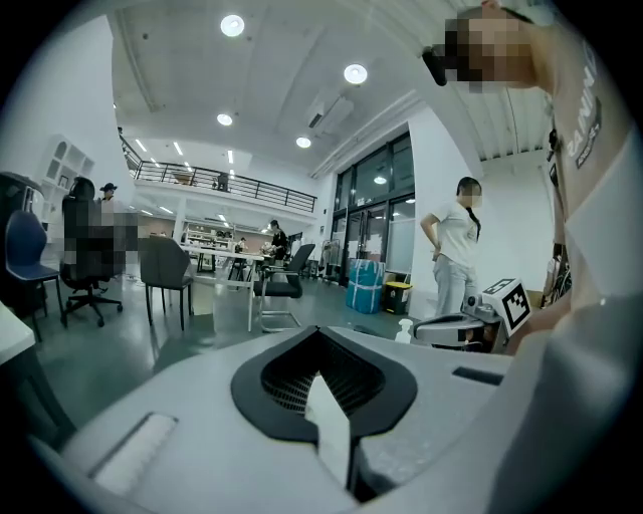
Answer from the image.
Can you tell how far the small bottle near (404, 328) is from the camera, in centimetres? I'd say 42.3 cm.
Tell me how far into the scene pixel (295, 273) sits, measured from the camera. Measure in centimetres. Its depth is about 148.9 cm.
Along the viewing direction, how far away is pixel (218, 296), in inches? 84.4 in from the camera.
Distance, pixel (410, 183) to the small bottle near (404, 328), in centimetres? About 406.8 cm apart.
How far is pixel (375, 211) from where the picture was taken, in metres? 4.130 m from the camera.
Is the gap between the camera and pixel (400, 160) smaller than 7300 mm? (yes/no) Yes.
